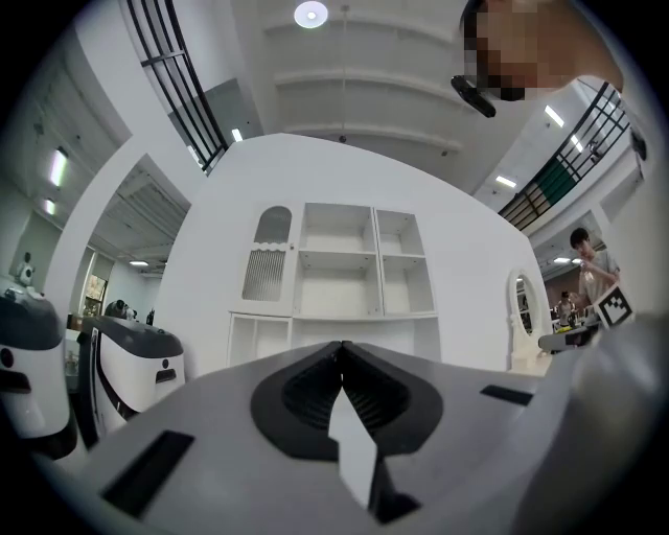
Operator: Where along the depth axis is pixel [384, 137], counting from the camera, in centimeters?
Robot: Approximately 376.4 centimeters
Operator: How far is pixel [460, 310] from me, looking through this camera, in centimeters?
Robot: Approximately 89.8 centimeters
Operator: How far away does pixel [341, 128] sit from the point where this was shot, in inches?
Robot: Approximately 142.2 inches
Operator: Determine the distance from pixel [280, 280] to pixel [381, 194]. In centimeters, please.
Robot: Approximately 109.7 centimeters
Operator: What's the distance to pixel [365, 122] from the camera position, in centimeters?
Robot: Approximately 349.0 centimeters
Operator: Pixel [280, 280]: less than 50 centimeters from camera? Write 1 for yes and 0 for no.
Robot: 0
